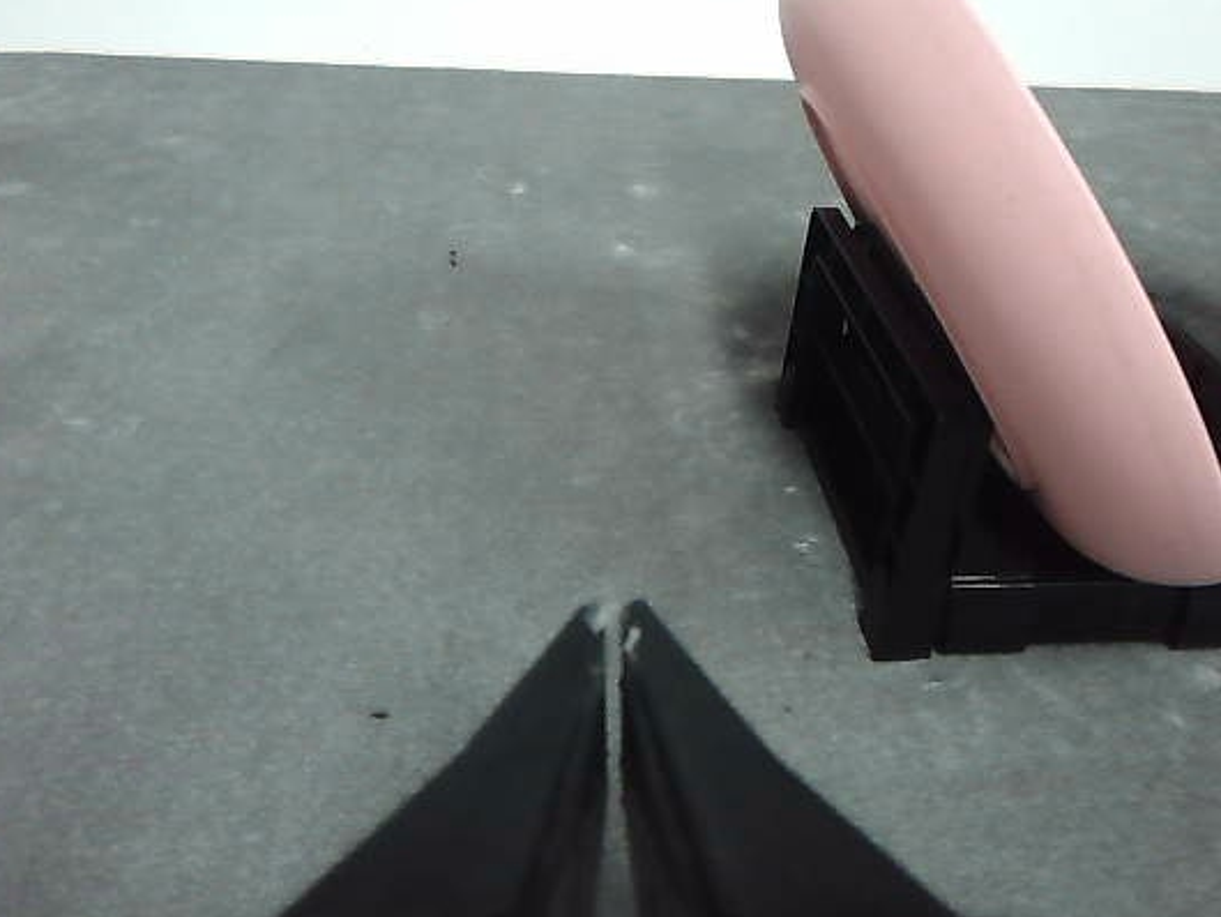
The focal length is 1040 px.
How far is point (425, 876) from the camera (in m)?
0.072
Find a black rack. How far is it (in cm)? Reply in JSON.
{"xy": [961, 570], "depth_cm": 27.0}
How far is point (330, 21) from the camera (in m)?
0.672
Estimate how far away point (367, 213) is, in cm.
49.5
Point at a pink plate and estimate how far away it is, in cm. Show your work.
Location: (948, 153)
Edge pixels: (926, 293), (1091, 196)
Size in the image = sqrt((1091 - 926)**2 + (293 - 196)**2) = 191 px
True size ~ 3.6 cm
Depth = focal length * true size / size in the image = 1040 * 3.6 / 191 = 19.6 cm
